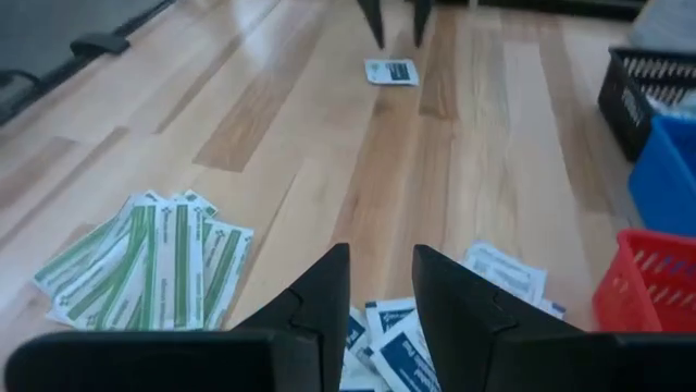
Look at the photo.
Compute the displacement from the fingertips to the red basket at <644, 299> in the end-effector frame. [m] A rough figure will do.
right 0.13 metres, then down 0.05 metres, then forward 0.04 metres
